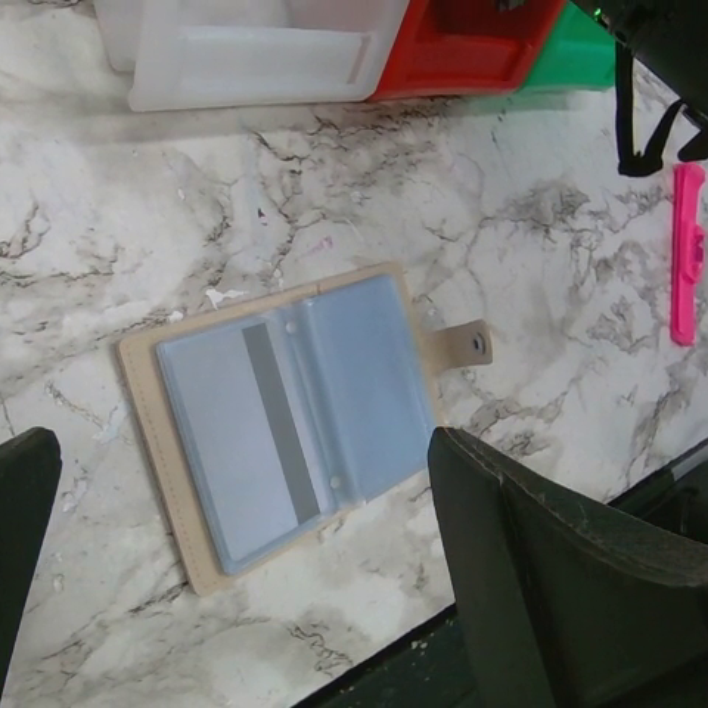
Measured along the approach axis, the fingertips are short of the dark strip at pixel (255,332) by 3.9 in.
